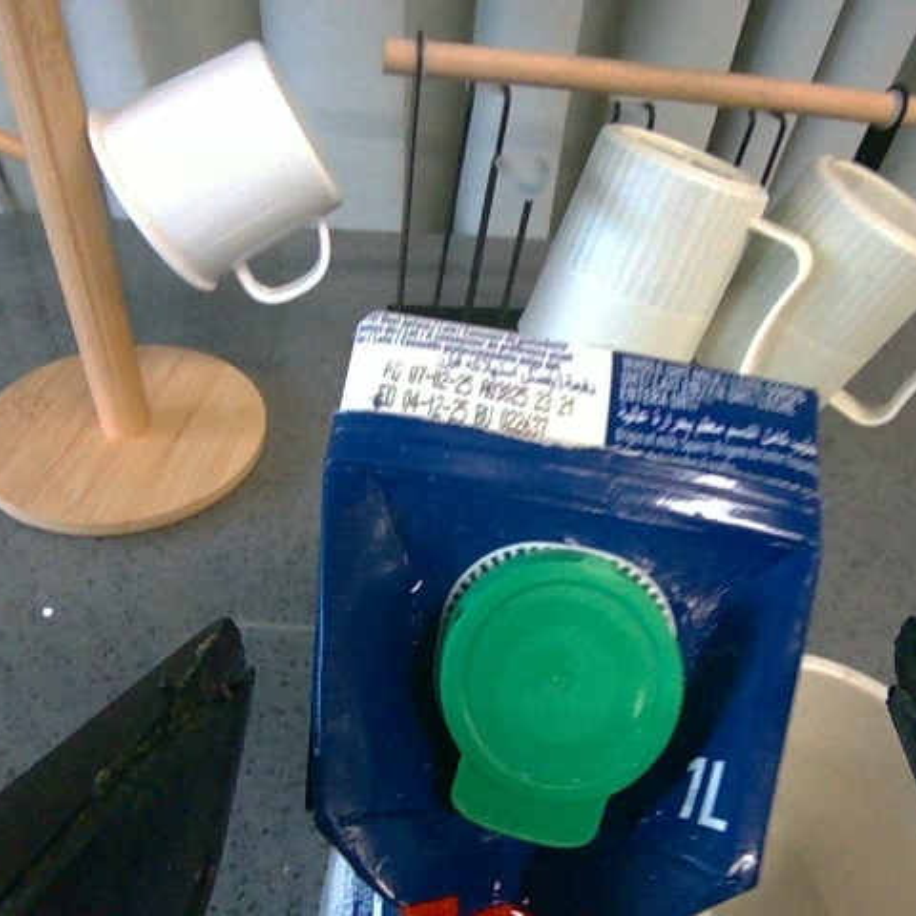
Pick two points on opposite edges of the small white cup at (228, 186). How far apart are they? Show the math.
Actual size ≈ 6.8 cm
Edge pixels: (141, 232), (312, 143)
Size in pixels = √((312 - 141)² + (232 - 143)²) = 193 px
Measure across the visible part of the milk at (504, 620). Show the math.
Actual size ≈ 6.1 cm
Edge pixels: (319, 604), (803, 646)
Size in pixels = √((803 - 319)² + (646 - 604)²) = 486 px
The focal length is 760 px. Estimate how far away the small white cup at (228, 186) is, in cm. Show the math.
Distance from the camera = focal length × actual size / size in pixels = 760 × 6.8 / 193 = 26.8 cm
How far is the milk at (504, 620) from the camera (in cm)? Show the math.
Distance from the camera = focal length × actual size / size in pixels = 760 × 6.1 / 486 = 9.5 cm
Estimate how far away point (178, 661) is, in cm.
8.6
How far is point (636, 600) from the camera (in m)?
0.088
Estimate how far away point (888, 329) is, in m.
0.325
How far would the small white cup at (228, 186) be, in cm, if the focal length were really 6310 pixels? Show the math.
Distance from the camera = focal length × actual size / size in pixels = 6310 × 6.8 / 193 = 222.3 cm
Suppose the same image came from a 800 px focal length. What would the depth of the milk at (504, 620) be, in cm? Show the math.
Distance from the camera = focal length × actual size / size in pixels = 800 × 6.1 / 486 = 10.0 cm
